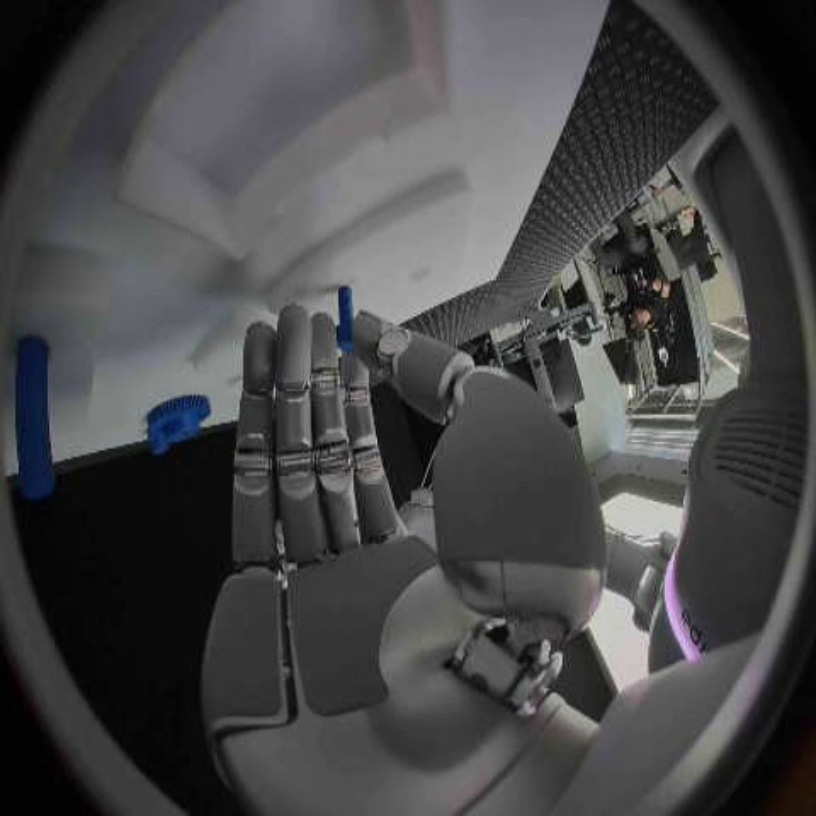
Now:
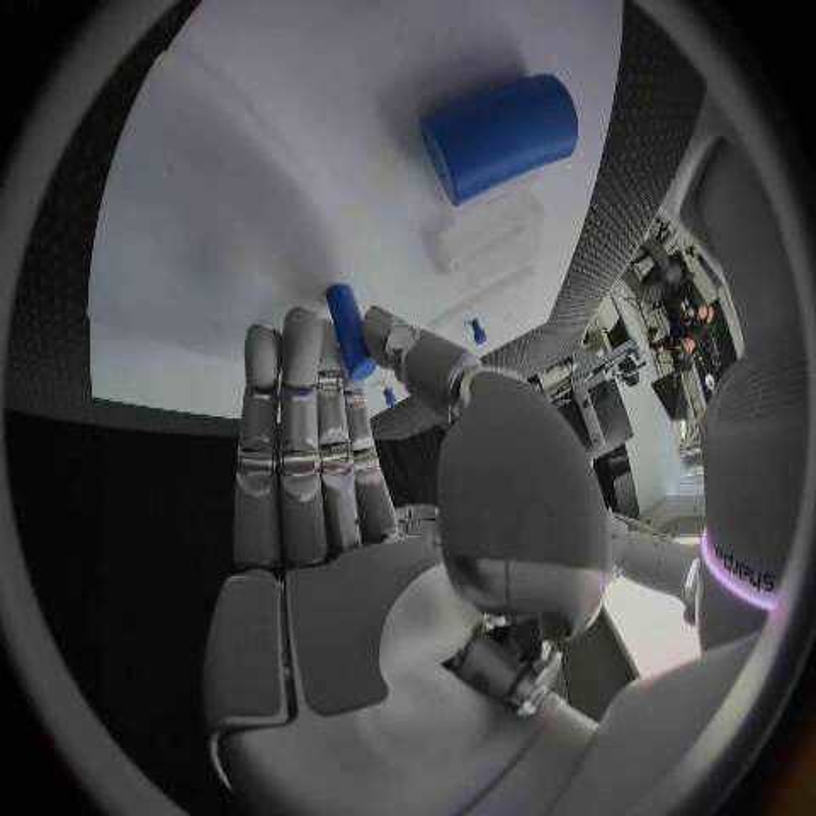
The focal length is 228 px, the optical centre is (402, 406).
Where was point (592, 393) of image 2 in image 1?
[544, 353]
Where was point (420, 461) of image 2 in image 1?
hidden
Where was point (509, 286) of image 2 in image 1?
[410, 220]
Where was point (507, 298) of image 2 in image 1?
[413, 244]
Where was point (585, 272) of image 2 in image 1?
[561, 217]
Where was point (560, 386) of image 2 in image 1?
[511, 343]
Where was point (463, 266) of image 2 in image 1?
[266, 184]
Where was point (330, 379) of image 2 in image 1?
moved
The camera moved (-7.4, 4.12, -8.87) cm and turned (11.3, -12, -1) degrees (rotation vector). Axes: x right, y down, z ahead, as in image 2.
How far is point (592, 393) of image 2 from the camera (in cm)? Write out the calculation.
Same point in image 1: (544, 353)
Lens distortion: too large to triangulate
Depth ≈ 110.3 cm
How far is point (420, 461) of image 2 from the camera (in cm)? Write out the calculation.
Same point in image 1: hidden, so can't triangulate
Depth ≈ 179.8 cm
